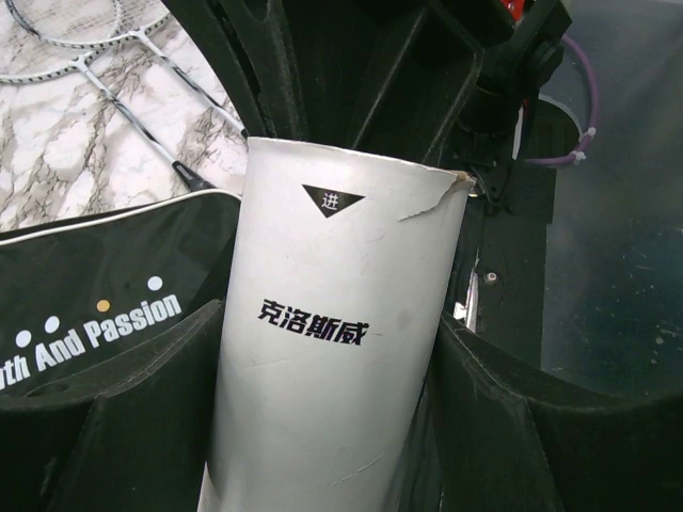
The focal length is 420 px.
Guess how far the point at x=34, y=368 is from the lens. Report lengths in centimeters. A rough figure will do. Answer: I'd estimate 30 cm.
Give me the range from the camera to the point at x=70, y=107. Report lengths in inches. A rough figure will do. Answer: The depth is 18 in.
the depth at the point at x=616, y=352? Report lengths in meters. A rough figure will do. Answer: About 0.34 m.
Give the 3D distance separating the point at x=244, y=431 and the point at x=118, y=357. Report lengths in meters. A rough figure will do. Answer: It's about 0.03 m.
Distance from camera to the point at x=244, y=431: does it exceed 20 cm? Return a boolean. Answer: false
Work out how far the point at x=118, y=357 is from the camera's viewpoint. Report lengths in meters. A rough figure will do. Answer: Maybe 0.10 m.
